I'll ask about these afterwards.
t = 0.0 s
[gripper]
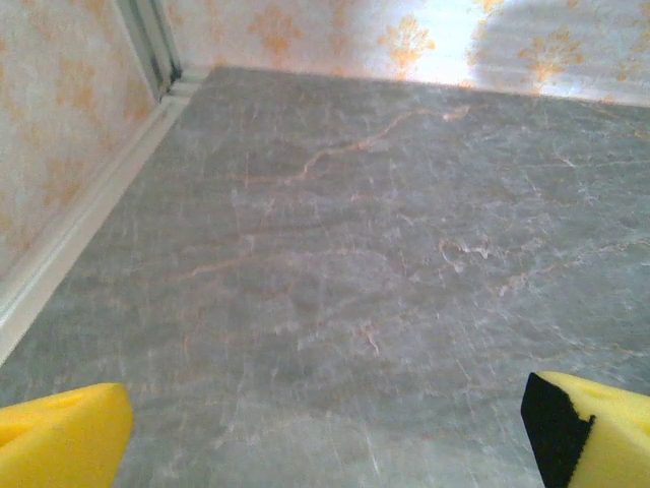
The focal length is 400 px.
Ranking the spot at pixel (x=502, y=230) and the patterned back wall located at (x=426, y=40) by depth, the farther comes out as the patterned back wall located at (x=426, y=40).
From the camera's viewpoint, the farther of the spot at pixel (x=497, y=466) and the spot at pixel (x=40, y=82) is the spot at pixel (x=40, y=82).
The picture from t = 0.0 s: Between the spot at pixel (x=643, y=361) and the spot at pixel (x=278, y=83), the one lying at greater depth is the spot at pixel (x=278, y=83).
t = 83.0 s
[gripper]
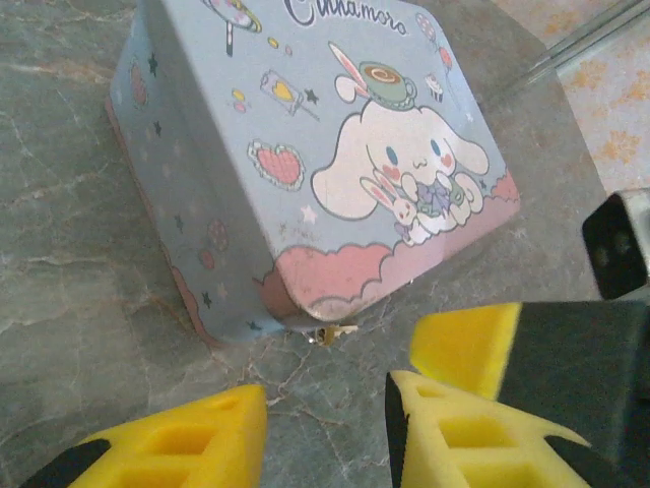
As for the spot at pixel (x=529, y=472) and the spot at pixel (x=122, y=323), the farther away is the spot at pixel (x=122, y=323).
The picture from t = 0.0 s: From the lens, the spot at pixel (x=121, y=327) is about 10.4 inches away.
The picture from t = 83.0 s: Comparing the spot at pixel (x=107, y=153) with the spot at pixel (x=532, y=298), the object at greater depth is the spot at pixel (x=532, y=298).
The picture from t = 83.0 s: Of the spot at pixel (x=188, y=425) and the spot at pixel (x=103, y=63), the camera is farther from the spot at pixel (x=103, y=63).
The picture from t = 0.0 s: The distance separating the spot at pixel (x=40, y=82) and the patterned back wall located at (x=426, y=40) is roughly 14.4 inches.
